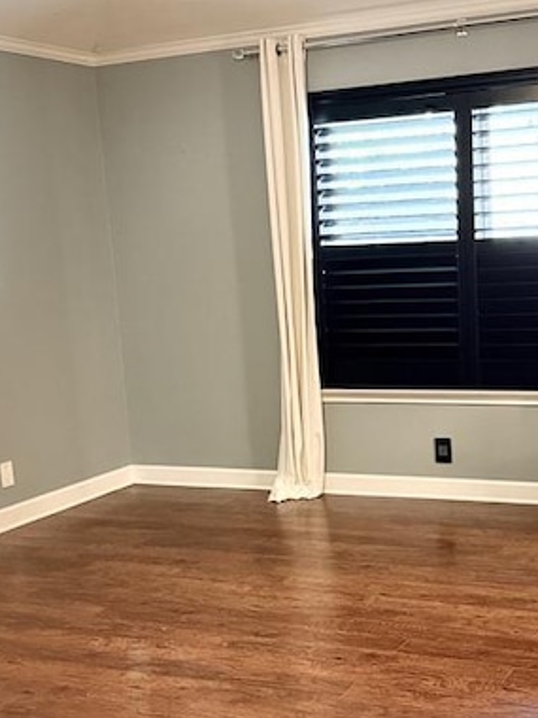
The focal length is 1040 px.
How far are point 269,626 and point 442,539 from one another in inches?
49.5

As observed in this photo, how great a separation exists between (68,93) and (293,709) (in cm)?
410

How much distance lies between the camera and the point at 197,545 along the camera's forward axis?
5.06 meters

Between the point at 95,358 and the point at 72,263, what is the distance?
56cm

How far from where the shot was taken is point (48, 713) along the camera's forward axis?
10.8 feet

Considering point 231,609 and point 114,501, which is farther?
point 114,501

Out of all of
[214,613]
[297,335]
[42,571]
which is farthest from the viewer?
[297,335]

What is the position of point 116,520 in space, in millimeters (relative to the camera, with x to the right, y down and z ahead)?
(-818, 874, 5641)

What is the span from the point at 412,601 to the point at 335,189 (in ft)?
8.30

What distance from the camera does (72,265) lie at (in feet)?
20.1

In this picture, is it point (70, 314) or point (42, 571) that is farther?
point (70, 314)

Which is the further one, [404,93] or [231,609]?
[404,93]

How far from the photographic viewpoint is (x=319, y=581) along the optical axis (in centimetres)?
438

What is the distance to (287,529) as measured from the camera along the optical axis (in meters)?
5.21

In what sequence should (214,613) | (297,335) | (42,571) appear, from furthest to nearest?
(297,335) > (42,571) > (214,613)

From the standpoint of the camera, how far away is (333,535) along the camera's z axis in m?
5.05

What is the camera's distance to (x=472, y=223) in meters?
5.34

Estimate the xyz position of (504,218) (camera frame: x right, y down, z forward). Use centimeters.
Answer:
(120, -71, 527)

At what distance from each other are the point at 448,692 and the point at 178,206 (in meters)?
3.72

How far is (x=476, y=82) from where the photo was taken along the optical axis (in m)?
5.30

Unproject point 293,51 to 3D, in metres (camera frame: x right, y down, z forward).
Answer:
(0.14, -1.60, 5.63)

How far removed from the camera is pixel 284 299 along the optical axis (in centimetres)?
575

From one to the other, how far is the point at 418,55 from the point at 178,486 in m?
2.82
